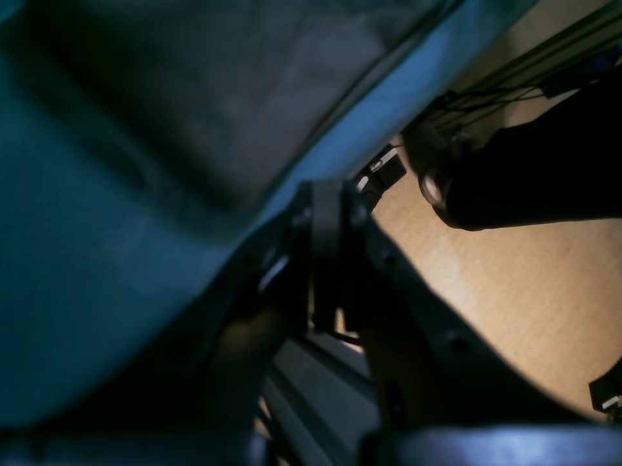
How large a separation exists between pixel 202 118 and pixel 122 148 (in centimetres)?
4.4

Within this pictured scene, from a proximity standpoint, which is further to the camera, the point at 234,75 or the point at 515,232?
the point at 515,232

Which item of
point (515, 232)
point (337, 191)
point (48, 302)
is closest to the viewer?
point (337, 191)

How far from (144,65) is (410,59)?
16.8 centimetres

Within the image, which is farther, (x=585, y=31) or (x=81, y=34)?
(x=585, y=31)

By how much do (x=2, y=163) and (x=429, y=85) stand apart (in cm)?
25.9

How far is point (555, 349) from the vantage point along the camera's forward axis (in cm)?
128.3

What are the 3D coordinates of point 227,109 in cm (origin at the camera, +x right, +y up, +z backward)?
(-4.7, 7.1, -20.3)

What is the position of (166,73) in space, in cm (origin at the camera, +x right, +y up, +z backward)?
(-7.8, 8.6, -19.4)

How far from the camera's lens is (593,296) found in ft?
4.490

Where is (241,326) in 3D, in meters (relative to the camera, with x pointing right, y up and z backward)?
(-0.014, -0.020, -0.074)

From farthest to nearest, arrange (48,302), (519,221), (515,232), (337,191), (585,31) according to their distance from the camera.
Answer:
(515,232), (519,221), (585,31), (48,302), (337,191)

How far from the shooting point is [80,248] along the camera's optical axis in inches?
6.95

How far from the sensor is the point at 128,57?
0.188 meters

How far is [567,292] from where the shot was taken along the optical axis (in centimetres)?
132.0

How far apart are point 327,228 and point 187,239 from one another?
0.388 ft

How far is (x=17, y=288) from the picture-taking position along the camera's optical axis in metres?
0.167

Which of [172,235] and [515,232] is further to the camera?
[515,232]

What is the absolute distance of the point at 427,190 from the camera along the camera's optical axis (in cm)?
111.3

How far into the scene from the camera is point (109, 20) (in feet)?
0.611

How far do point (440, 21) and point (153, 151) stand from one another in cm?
21.5

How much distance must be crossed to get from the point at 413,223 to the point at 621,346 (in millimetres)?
1141

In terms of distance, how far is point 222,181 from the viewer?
0.659 ft
